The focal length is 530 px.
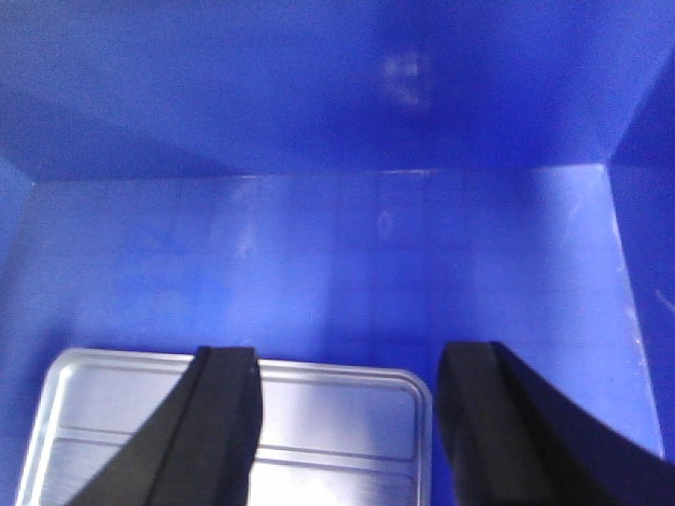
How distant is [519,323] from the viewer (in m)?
0.329

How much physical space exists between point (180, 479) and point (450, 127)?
0.292 m

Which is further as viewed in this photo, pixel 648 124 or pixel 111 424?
pixel 111 424

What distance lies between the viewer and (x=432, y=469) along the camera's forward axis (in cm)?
29.6

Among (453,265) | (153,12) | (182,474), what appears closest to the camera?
(182,474)

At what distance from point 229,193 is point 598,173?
0.258 metres

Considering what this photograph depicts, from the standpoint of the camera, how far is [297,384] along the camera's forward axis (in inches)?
12.73

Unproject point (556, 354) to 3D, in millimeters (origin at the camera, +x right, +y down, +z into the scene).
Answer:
(128, 60, 316)

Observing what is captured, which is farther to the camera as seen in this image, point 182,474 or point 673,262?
point 673,262

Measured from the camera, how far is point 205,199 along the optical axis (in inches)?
15.92

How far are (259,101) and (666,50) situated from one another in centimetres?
21.3

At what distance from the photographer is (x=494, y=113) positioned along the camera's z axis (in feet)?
1.031

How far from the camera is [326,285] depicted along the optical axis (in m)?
0.360

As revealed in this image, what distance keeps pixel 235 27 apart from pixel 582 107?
0.648 feet

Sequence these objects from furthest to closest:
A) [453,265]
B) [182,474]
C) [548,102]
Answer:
[453,265]
[548,102]
[182,474]

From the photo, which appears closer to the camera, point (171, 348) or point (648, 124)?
point (648, 124)

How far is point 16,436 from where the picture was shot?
0.356m

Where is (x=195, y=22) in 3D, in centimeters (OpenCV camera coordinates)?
(-7.1, -11.6, 26.4)

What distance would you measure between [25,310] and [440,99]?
325mm

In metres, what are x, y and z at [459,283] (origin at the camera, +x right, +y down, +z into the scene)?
(0.079, 0.020, 0.347)

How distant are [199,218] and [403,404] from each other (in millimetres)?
204

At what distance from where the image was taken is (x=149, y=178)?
0.413 m

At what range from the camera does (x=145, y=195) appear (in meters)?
0.413
